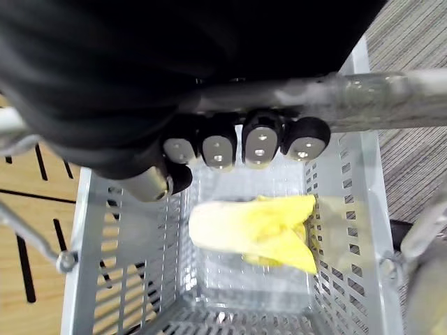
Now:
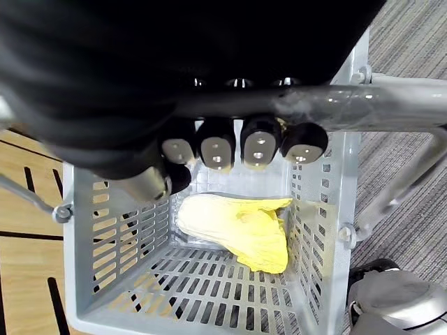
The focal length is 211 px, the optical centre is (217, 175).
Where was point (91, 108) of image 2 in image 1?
on the gripper
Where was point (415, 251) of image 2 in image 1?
hidden
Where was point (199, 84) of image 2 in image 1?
on the gripper
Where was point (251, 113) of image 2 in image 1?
on the gripper
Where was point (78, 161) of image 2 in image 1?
on the gripper
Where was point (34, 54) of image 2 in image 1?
on the gripper
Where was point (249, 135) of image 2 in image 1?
on the gripper
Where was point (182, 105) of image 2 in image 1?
on the gripper
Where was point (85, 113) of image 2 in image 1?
on the gripper
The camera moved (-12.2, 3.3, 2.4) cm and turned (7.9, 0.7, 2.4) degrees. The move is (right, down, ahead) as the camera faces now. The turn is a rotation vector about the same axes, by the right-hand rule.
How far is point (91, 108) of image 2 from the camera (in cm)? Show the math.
In image 1: it moves with the camera, so can't triangulate
Depth ≈ 5.3 cm
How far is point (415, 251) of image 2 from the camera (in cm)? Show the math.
In image 1: hidden, so can't triangulate
Depth ≈ 52.8 cm
